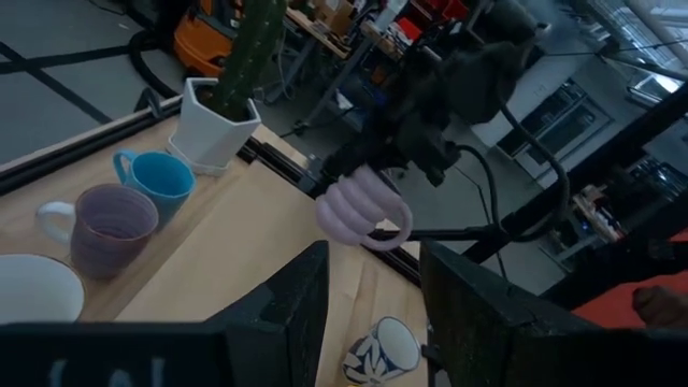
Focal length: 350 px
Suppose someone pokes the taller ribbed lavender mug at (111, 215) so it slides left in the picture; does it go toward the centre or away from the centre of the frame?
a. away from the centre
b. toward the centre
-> a. away from the centre
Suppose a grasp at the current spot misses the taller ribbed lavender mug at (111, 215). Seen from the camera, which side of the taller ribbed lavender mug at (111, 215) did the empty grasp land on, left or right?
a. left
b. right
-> b. right
